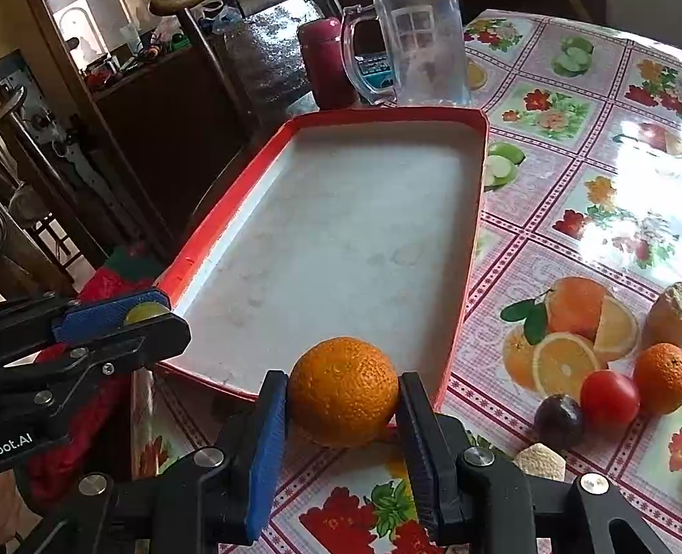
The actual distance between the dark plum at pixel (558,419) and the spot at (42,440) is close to 20.2 centimeters.
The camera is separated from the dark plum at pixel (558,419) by 15.0 centimeters.
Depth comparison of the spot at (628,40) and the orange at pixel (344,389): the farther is the spot at (628,40).
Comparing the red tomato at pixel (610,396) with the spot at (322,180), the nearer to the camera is the red tomato at pixel (610,396).
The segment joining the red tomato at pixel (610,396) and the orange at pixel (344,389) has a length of 13.0 centimeters.
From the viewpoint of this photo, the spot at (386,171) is 33.9 centimeters away.
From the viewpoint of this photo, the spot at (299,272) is 28.1 centimeters away.
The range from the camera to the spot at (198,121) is 108.1 centimeters.
